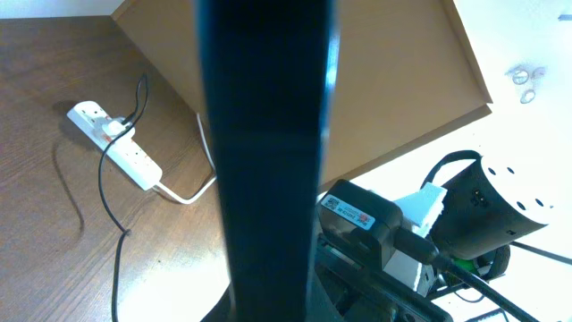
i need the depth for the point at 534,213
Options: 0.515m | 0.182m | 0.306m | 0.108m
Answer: 0.182m
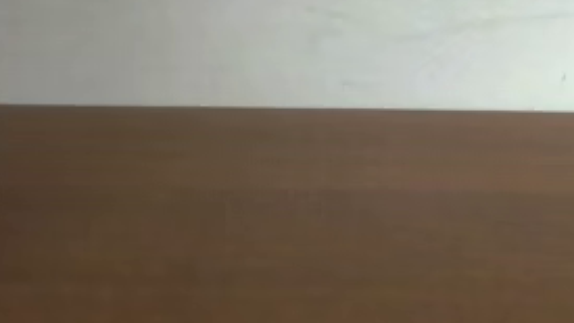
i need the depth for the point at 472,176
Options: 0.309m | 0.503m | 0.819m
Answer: 0.503m
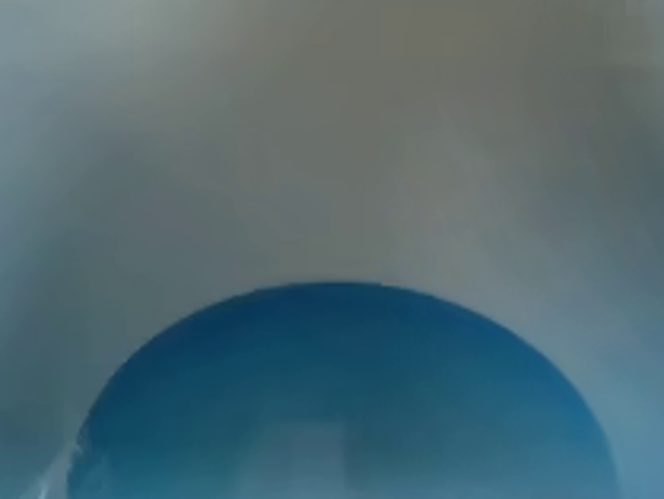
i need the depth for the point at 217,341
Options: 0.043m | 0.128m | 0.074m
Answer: 0.074m
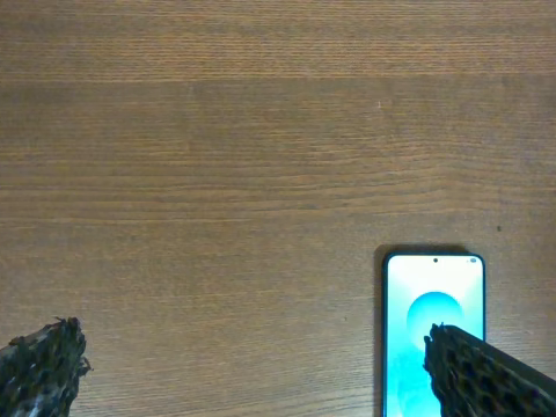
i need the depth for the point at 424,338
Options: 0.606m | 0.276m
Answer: 0.276m
